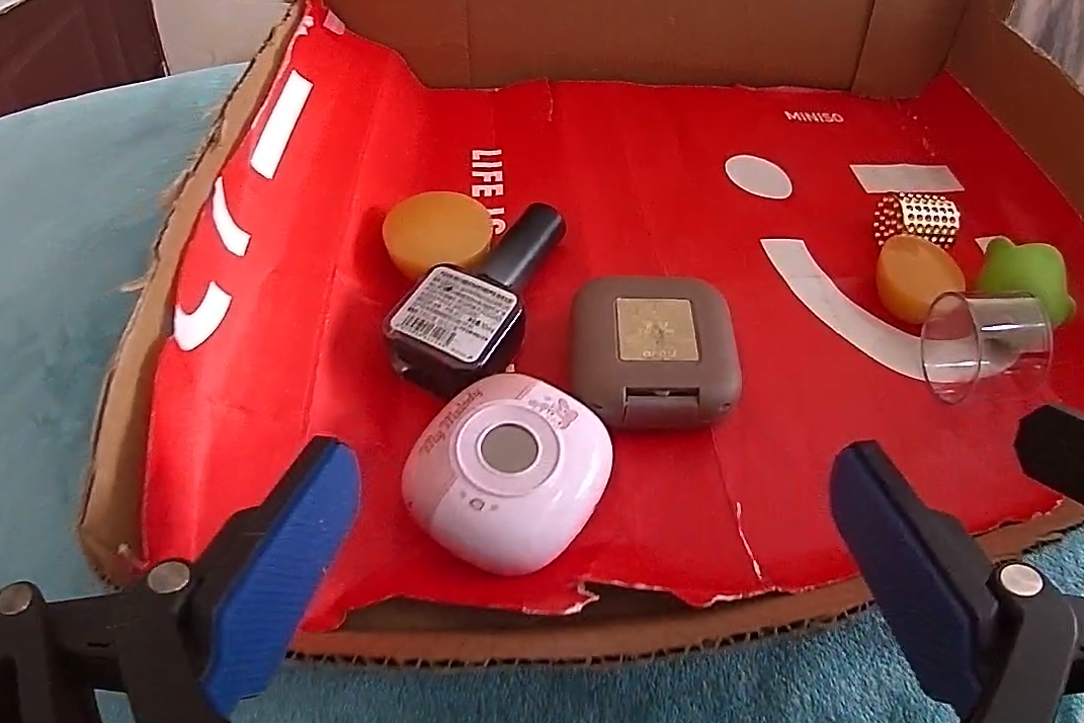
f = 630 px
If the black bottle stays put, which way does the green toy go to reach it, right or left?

left

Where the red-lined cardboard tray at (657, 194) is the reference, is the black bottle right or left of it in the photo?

left

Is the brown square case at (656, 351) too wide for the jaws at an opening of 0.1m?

no

